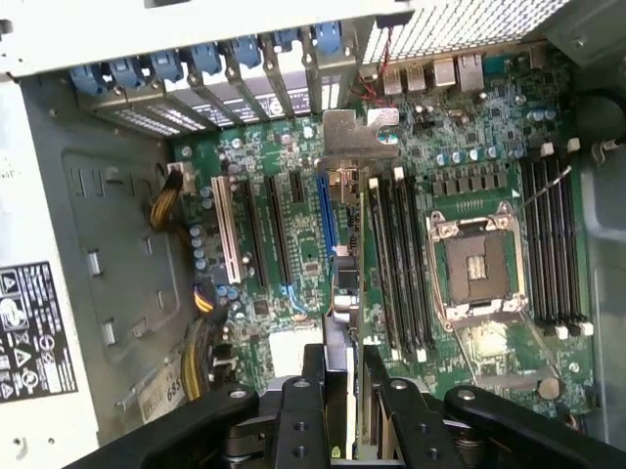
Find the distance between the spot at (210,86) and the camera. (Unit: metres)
around 0.205 metres

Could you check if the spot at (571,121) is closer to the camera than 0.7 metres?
yes

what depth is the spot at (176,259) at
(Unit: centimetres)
around 30.2 centimetres

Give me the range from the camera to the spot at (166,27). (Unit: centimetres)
around 15.7 centimetres

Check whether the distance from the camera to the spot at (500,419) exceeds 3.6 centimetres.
yes

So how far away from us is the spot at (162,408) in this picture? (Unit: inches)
around 9.8 inches

